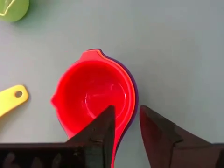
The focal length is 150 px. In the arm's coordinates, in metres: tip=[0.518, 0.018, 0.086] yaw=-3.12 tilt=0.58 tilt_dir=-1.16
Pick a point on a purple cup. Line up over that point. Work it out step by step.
Purple cup: at (136, 95)
Going straight down, the gripper lands at: (131, 112)
Error right in the image ~ 0.004 m
Error up in the image ~ 0.014 m
Image right, in the arm's axes = (cos(yaw), sin(yaw)) = (cos(-3.12), sin(-3.12)) = (-1.000, -0.022)
Image up, in the arm's axes = (-sin(yaw), cos(yaw)) = (0.022, -1.000)
Move = error right * image right + error up * image up = 0.004 * (-1.000, -0.022) + 0.014 * (0.022, -1.000) = (-0.004, -0.014) m
Goal = tip + move = (0.518, 0.018) + (-0.004, -0.014) = (0.514, 0.004) m
Distance to move = sqrt((-0.004)**2 + (-0.014)**2) = 0.015 m
Lined up before the move (within 0.02 m)? 0.015 < 0.02, so yes
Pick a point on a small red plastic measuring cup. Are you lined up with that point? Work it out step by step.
Small red plastic measuring cup: at (91, 95)
Going straight down, the gripper lands at: (131, 112)
Error right in the image ~ -0.048 m
Error up in the image ~ 0.018 m
Image right, in the arm's axes = (cos(yaw), sin(yaw)) = (cos(-3.12), sin(-3.12)) = (-1.000, -0.022)
Image up, in the arm's axes = (-sin(yaw), cos(yaw)) = (0.022, -1.000)
Move = error right * image right + error up * image up = -0.048 * (-1.000, -0.022) + 0.018 * (0.022, -1.000) = (0.048, -0.017) m
Goal = tip + move = (0.518, 0.018) + (0.048, -0.017) = (0.566, 0.001) m
Distance to move = sqrt(0.048**2 + (-0.017)**2) = 0.051 m
Lined up (within 0.02 m)? 0.051 >= 0.02, so no
